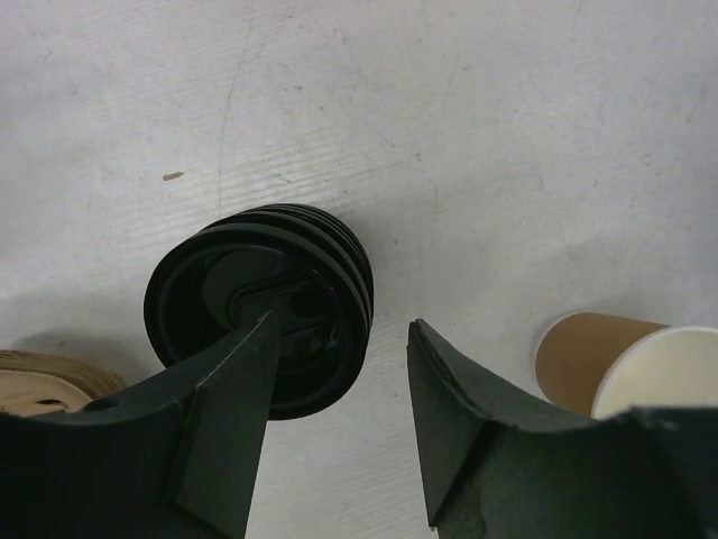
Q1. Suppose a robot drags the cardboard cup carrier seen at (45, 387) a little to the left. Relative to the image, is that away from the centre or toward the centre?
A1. away from the centre

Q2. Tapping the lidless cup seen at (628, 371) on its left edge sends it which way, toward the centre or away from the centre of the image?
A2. away from the centre

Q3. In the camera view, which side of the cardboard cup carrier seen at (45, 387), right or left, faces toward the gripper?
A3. right

